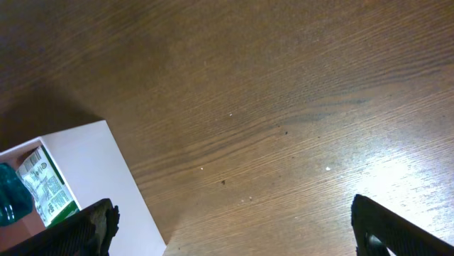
how far forward along the gripper's pointing direction is the small Listerine bottle relative to the finger tips
Give it in centimeters. No need to be exact. Number only. -> 16
Fingertips to the box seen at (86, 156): how far in centimeters? No need to be exact. Number only. -> 20
what's the side-to-side gap from the fingers to the small Listerine bottle
Give it in centimeters. No need to be exact. Number only. Positive means left. -> 27
